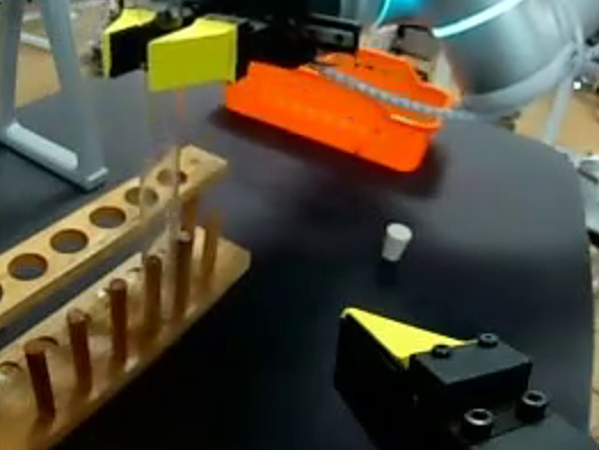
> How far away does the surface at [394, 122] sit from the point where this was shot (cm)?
It's roughly 51.5 cm from the lens.
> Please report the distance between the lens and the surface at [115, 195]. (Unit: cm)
Close to 28.6 cm.
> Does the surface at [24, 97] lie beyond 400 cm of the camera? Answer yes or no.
no
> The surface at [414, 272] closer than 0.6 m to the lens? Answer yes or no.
yes
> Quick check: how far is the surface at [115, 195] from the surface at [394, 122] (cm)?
Somewhere around 32.9 cm.
